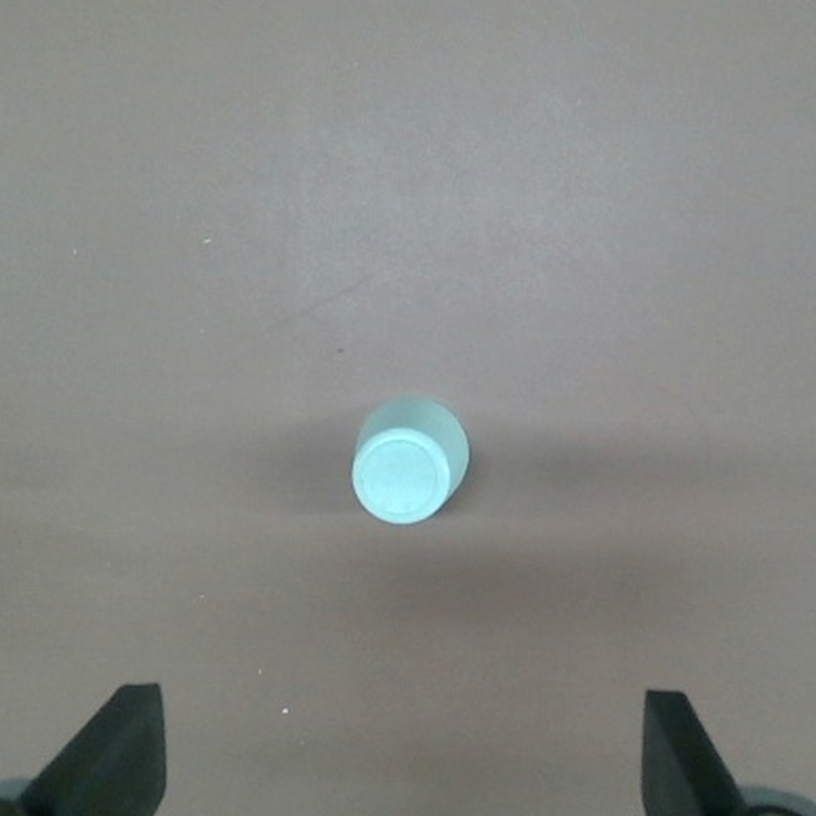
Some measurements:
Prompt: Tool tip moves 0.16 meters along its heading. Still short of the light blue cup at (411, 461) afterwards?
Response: yes

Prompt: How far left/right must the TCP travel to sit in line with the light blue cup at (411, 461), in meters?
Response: left by 0.017 meters

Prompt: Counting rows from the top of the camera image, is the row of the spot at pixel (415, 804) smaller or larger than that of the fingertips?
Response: larger

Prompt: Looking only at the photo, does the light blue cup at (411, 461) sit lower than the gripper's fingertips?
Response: no

